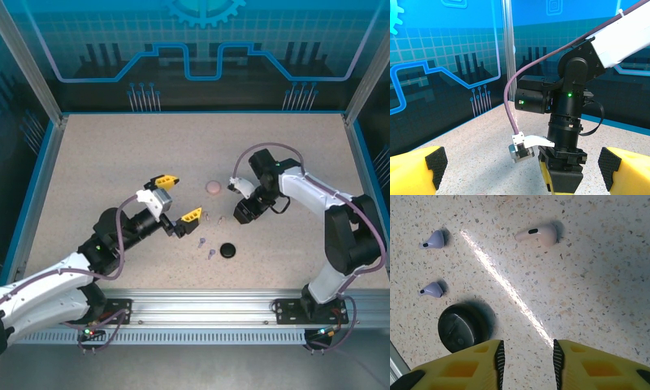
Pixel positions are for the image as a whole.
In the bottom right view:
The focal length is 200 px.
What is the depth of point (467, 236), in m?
0.175
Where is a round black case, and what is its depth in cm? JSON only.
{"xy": [463, 326], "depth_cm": 16.8}
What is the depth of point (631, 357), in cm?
14.1
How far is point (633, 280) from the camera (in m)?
0.133
